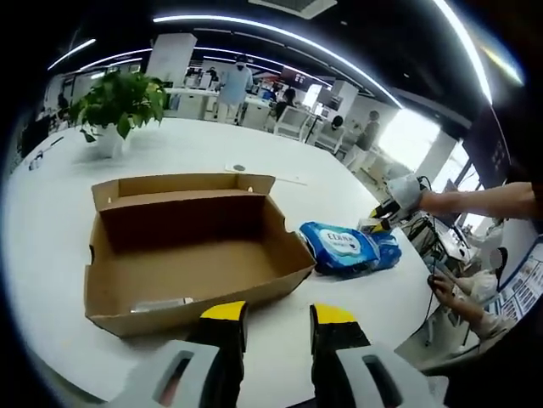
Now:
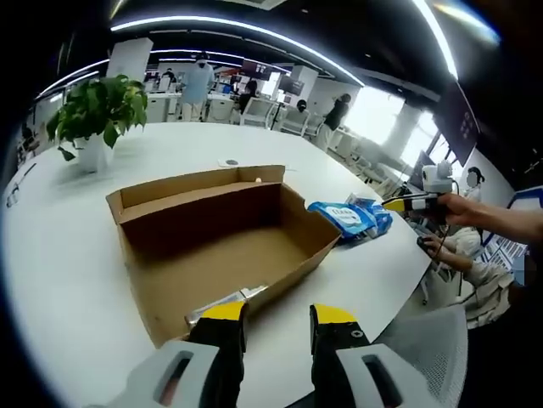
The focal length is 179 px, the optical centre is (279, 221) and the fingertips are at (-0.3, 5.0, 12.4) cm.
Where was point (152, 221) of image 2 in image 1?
[131, 213]
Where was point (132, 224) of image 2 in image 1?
[111, 213]
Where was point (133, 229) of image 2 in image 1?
[111, 218]
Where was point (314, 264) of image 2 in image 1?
[283, 290]
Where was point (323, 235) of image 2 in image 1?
[297, 258]
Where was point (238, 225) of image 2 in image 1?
[216, 232]
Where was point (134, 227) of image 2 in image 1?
[112, 216]
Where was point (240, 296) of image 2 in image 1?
[181, 302]
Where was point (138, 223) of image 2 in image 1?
[117, 213]
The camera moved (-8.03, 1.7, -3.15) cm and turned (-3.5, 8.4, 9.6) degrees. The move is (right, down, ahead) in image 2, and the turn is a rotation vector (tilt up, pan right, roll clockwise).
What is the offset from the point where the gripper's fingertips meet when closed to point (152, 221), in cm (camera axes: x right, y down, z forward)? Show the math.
Same point in image 1: (131, 213)
Lens distortion: too large to triangulate
Depth by eye ~ 19.2 cm
Right of the camera ~ -16.7 cm
Down from the camera ~ 0.0 cm
From the fingertips = (right, down, depth) - fingertips = (-16.7, 0.0, 19.2) - (-0.3, 5.0, 12.4) = (-16.4, -5.0, 6.8) cm
Between the fingers? no
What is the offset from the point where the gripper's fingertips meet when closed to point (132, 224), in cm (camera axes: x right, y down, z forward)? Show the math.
Same point in image 1: (111, 213)
Lens distortion: too large to triangulate
Depth by eye ~ 16.9 cm
Right of the camera ~ -18.4 cm
Down from the camera ~ 0.4 cm
From the fingertips = (right, down, depth) - fingertips = (-18.4, 0.4, 16.9) - (-0.3, 5.0, 12.4) = (-18.1, -4.6, 4.5) cm
Between the fingers? no
